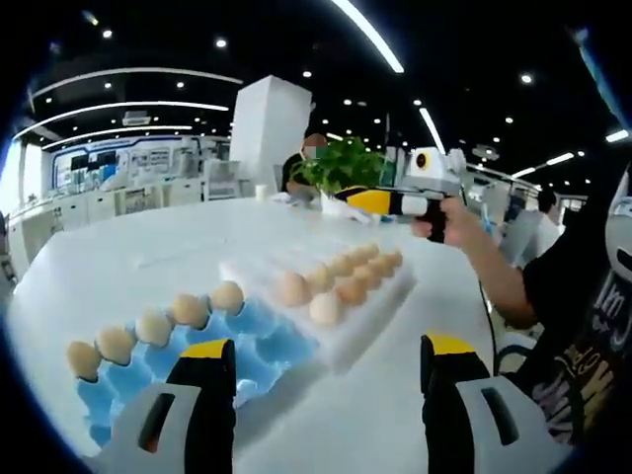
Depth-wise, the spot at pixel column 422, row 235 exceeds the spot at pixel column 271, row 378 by 0.176 m.
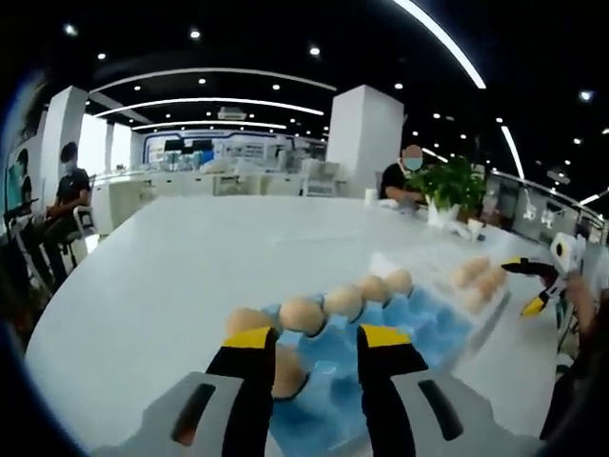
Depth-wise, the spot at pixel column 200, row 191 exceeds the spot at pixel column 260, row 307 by 1.987 m.
